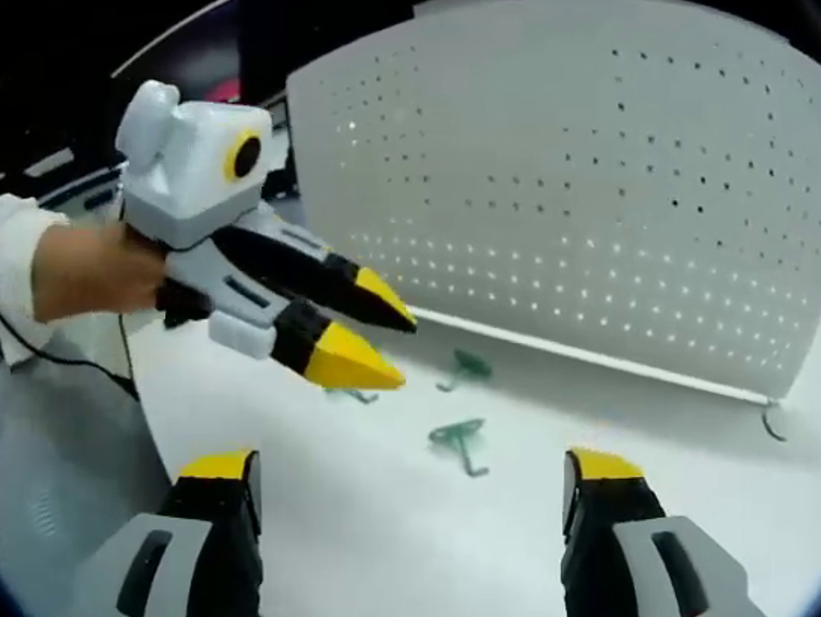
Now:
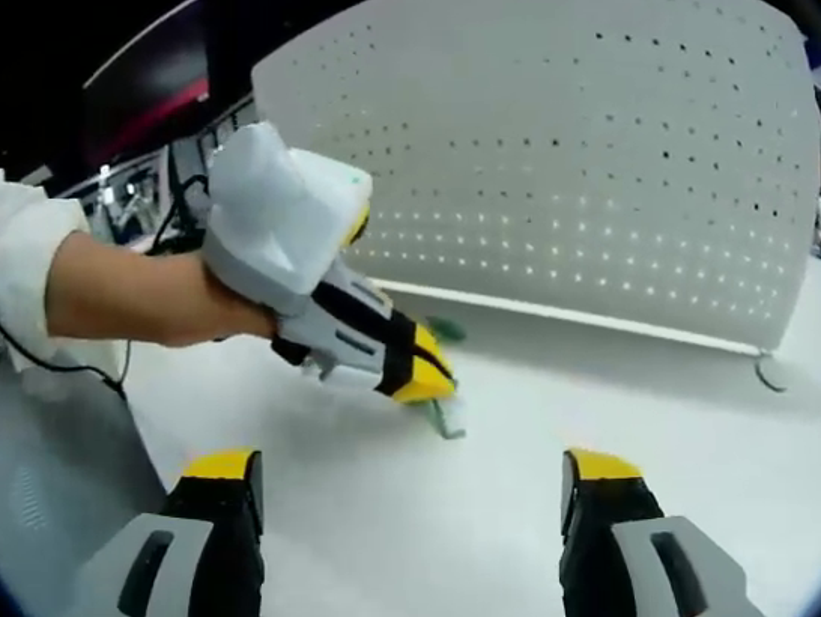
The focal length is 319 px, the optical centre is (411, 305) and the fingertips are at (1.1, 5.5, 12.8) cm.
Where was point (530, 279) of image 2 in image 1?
[557, 319]
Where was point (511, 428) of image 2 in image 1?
[532, 467]
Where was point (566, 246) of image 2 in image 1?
[594, 289]
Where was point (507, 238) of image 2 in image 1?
[538, 277]
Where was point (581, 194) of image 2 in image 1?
[604, 237]
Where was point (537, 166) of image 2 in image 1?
[561, 206]
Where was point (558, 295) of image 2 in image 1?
[583, 337]
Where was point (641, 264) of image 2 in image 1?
[665, 312]
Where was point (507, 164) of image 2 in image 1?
[533, 202]
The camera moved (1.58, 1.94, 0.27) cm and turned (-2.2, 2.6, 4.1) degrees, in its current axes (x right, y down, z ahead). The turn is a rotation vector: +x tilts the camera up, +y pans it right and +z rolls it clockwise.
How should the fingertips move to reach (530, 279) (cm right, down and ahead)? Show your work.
Same point in image 1: (557, 319)
Lens distortion: too large to triangulate
Depth by eye ≈ 31.6 cm
Right of the camera ≈ 12.3 cm
Down from the camera ≈ -2.7 cm
From the fingertips = (right, down, depth) - fingertips = (12.3, -2.7, 31.6) - (1.1, 5.5, 12.8) = (11.2, -8.2, 18.8) cm
Between the fingers? no
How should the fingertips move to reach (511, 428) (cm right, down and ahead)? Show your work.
Same point in image 1: (532, 467)
Lens distortion: too large to triangulate
Depth by eye ≈ 20.9 cm
Right of the camera ≈ 7.2 cm
Down from the camera ≈ 8.8 cm
From the fingertips = (right, down, depth) - fingertips = (7.2, 8.8, 20.9) - (1.1, 5.5, 12.8) = (6.1, 3.3, 8.1) cm
Between the fingers? no
